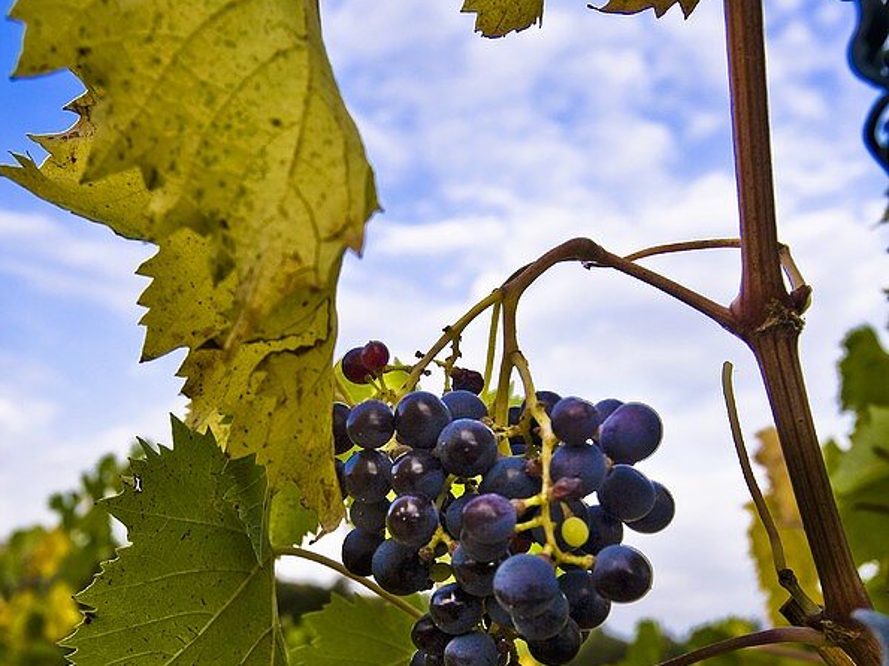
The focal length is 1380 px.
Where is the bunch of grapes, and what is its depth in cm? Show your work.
Pixel: (495, 524)
Opposite edges: (374, 344), (577, 650)
Size in the image = √((577 - 374)² + (650 - 344)²) = 367 px
Real size ≈ 8.7 cm
Distance from the camera = focal length · real size / size in the image = 1380 · 8.7 / 367 = 32.7 cm
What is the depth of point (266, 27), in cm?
27.6
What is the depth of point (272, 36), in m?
0.275
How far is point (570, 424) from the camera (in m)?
0.319
